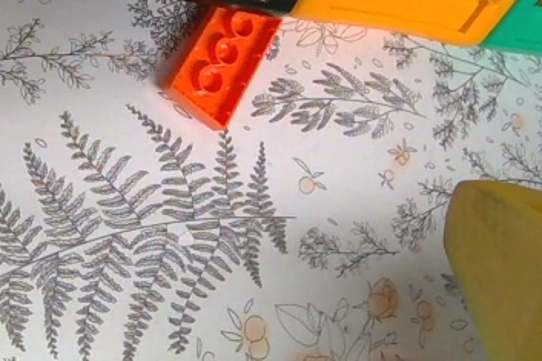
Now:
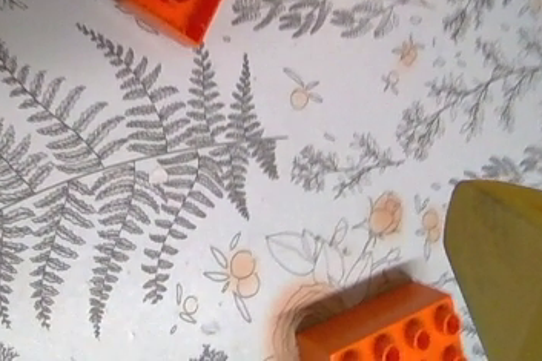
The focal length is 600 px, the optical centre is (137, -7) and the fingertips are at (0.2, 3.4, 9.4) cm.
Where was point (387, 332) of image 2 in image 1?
out of view
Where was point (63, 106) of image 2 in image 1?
[112, 171]
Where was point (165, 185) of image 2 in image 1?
[191, 247]
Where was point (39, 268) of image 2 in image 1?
[84, 307]
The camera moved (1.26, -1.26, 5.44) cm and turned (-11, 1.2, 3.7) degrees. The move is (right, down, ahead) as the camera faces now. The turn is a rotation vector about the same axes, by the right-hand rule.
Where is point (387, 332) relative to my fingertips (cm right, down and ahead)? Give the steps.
In image 1: out of view, so can't triangulate
Estimated depth ≈ 22.3 cm
Right of the camera ≈ 9.4 cm
Down from the camera ≈ 12.8 cm
From the fingertips = (right, down, depth) - fingertips = (9.4, 12.8, 22.3) - (0.2, 3.4, 9.4) = (9.2, 9.4, 12.9) cm
Between the fingers? no
